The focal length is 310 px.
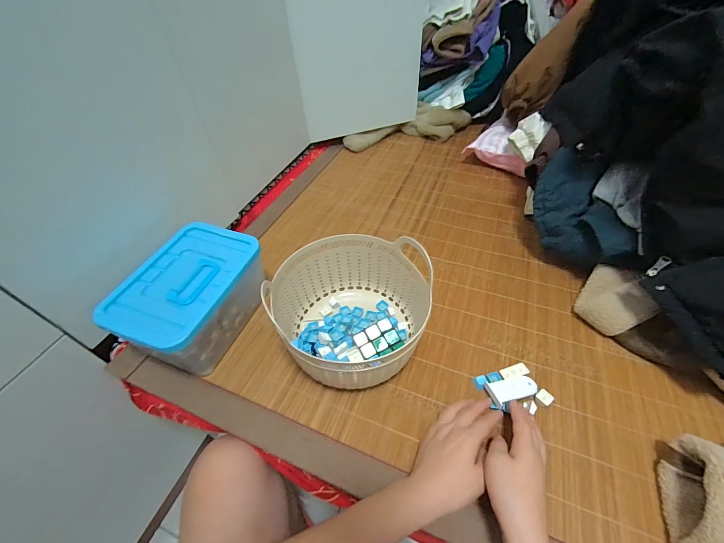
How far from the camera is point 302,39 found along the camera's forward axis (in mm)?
821

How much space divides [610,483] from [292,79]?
1.035 metres

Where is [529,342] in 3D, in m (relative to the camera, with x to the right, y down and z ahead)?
(0.278, 0.118, 0.511)

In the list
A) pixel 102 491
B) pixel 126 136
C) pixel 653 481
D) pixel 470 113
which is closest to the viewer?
pixel 653 481

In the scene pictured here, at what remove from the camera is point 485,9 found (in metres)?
0.875

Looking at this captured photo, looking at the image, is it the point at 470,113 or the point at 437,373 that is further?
the point at 470,113

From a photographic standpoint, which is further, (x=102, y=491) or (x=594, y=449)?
(x=102, y=491)

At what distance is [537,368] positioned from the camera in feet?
1.569

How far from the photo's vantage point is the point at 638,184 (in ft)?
1.586

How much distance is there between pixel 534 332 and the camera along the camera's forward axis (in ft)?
1.722

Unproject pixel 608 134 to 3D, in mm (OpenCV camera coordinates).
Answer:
(385, -215, 481)

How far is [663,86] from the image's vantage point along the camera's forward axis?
40.0 centimetres

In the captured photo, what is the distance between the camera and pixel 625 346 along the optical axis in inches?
19.30

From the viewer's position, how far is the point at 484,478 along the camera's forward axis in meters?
0.339

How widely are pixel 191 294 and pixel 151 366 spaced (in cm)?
16.6

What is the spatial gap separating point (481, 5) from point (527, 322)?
89.5 cm

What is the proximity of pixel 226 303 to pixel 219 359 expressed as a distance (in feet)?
0.356

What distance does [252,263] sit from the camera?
0.522m

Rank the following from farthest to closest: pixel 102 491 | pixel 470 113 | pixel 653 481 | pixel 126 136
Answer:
1. pixel 470 113
2. pixel 102 491
3. pixel 126 136
4. pixel 653 481

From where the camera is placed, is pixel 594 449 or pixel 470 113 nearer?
pixel 594 449

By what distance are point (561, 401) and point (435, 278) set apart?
0.948 ft

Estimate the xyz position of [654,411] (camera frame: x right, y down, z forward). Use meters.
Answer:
(0.405, 0.194, 0.427)

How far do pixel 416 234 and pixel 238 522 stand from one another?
59.1 cm
